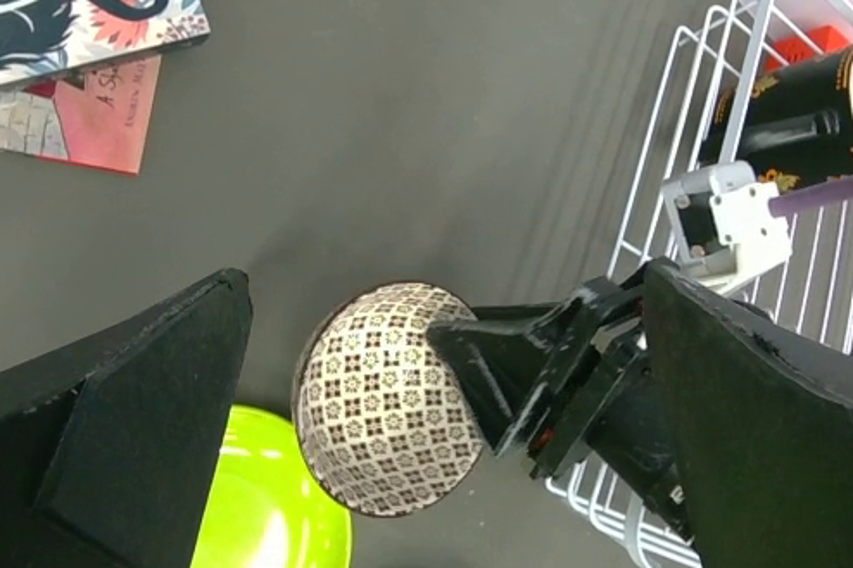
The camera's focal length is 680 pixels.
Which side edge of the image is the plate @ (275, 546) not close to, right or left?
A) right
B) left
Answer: A
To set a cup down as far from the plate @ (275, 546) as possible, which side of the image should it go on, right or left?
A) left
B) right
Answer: B
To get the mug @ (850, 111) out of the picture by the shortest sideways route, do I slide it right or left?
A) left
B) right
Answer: B
